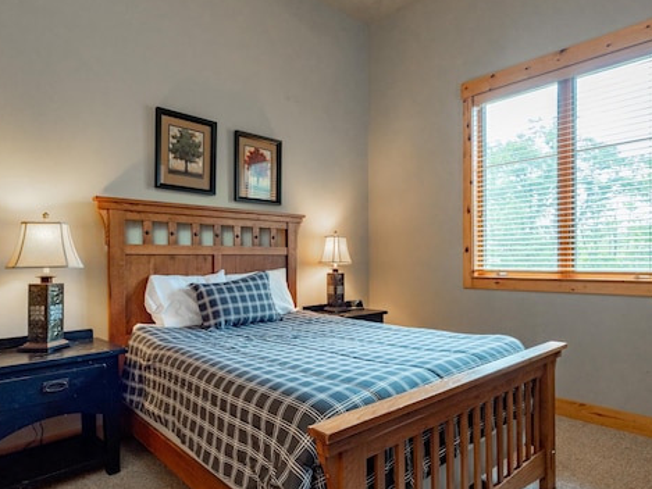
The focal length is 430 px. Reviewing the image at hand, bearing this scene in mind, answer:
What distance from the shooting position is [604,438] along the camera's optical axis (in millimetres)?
2620

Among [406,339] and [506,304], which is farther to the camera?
[506,304]

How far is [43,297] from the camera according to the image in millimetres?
2113

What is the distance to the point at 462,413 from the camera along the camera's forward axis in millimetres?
1522

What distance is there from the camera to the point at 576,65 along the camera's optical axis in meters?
3.00

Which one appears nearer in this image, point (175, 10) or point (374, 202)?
point (175, 10)

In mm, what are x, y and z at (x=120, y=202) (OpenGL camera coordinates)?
(-1263, 257, -2589)

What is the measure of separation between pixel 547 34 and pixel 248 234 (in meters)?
2.61

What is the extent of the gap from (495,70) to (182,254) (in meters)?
2.75

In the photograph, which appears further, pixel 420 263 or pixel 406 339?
pixel 420 263

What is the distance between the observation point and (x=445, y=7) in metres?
3.73

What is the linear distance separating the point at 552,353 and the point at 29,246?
2.53 meters

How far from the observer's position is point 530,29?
3.23 metres

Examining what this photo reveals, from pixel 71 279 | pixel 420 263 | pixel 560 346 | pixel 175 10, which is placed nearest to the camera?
pixel 560 346

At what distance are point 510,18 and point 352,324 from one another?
8.52ft

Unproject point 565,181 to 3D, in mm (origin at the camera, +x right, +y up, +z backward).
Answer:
(1674, 440, -3069)

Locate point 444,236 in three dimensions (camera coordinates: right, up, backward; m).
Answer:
(1.01, 0.06, -3.69)

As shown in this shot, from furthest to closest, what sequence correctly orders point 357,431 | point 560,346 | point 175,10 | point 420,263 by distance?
point 420,263
point 175,10
point 560,346
point 357,431

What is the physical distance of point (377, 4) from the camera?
401 centimetres

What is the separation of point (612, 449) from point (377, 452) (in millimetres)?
2037

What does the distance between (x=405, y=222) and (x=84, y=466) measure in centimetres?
302

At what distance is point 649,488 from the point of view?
203 centimetres

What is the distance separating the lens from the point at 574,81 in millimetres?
3035
